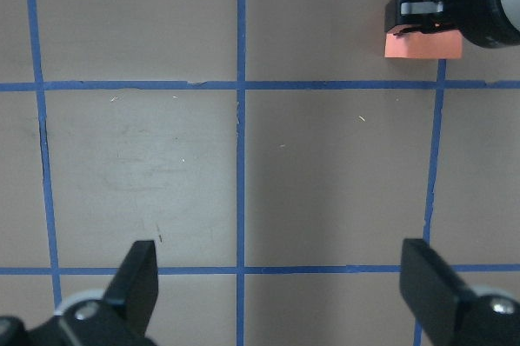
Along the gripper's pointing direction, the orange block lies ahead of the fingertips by 30.3 cm.
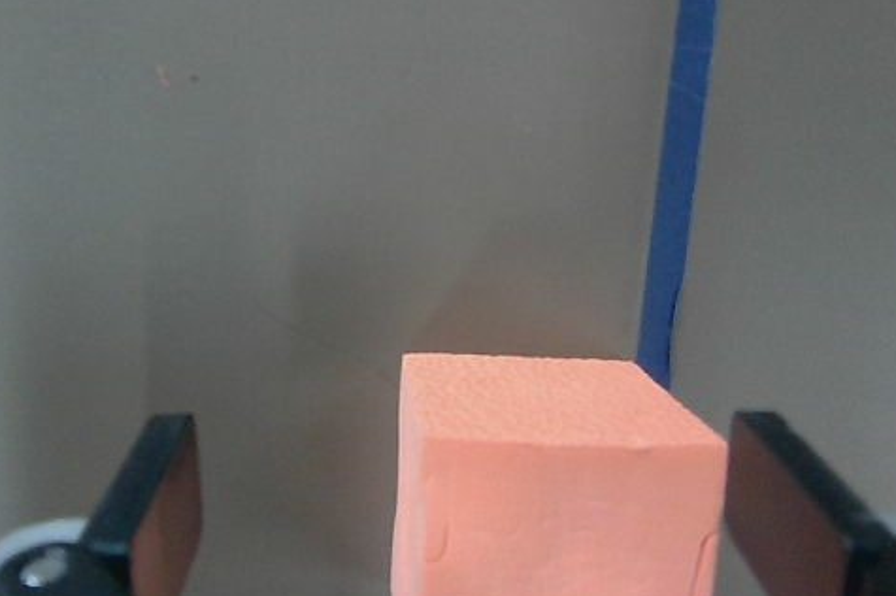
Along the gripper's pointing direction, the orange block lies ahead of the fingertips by 1.0 cm.
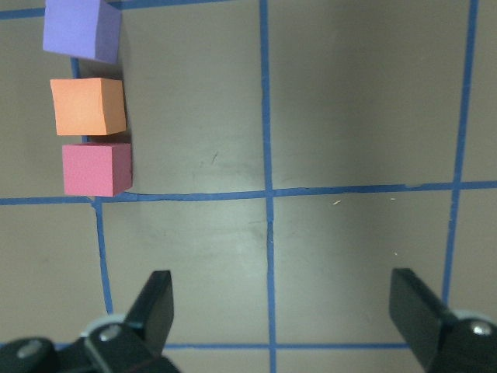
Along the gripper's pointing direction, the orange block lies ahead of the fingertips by 26.6 cm.
